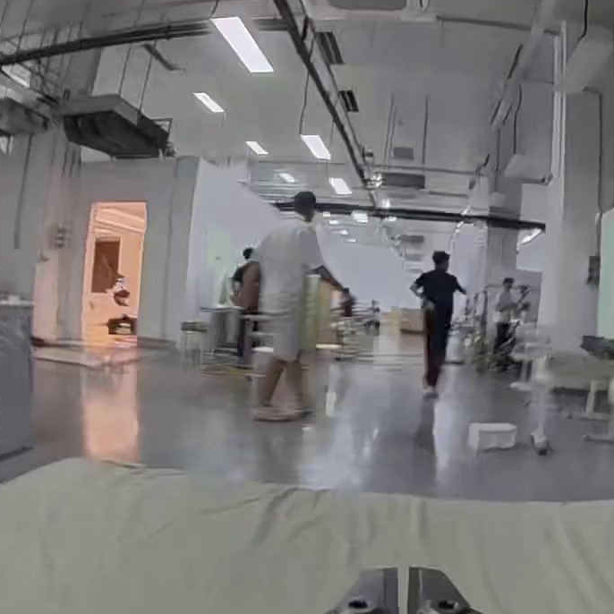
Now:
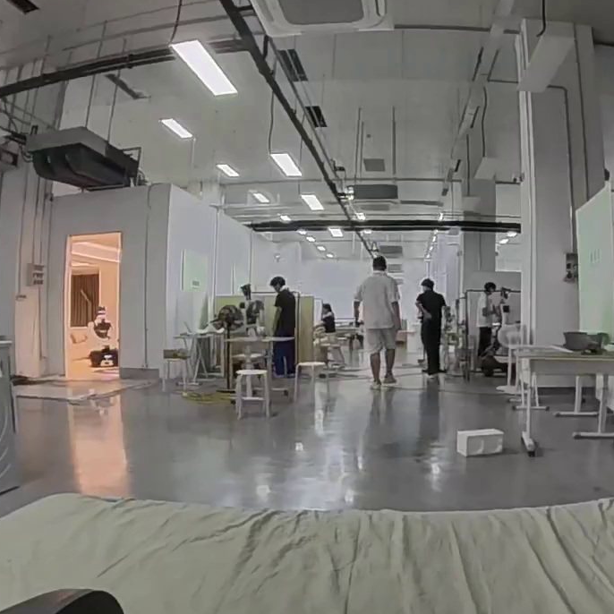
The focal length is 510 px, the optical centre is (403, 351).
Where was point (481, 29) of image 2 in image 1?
[522, 27]
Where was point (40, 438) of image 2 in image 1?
[54, 401]
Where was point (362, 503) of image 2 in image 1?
[372, 486]
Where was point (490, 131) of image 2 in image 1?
[521, 128]
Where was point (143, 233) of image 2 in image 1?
[168, 204]
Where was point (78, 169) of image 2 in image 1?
[108, 136]
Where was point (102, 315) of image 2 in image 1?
[122, 283]
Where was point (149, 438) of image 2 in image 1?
[162, 408]
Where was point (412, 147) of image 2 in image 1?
[442, 138]
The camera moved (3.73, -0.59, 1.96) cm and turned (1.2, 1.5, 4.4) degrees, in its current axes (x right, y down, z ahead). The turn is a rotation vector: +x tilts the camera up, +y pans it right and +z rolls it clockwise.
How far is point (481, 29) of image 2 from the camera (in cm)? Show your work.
Match in image 1: (522, 27)
Lens distortion: too large to triangulate
Depth by eye ~ 625.7 cm
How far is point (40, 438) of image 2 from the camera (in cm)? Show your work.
Match in image 1: (54, 401)
Lens distortion: too large to triangulate
Depth by eye ~ 360.4 cm
